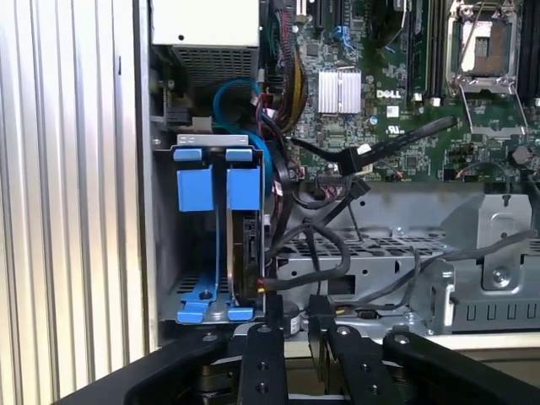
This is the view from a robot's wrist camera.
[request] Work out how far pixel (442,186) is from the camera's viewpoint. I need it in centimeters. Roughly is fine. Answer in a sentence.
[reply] I'd say 37 centimetres.
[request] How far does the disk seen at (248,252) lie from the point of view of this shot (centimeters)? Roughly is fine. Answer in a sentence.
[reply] I'd say 22 centimetres.
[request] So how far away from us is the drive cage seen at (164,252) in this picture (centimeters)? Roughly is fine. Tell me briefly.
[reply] Approximately 24 centimetres.
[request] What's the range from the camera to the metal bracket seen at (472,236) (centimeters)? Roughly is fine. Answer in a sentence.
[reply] It's about 29 centimetres away.
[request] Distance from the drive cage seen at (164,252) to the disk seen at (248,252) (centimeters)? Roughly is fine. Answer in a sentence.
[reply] I get 6 centimetres.
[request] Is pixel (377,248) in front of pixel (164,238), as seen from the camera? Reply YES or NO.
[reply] NO
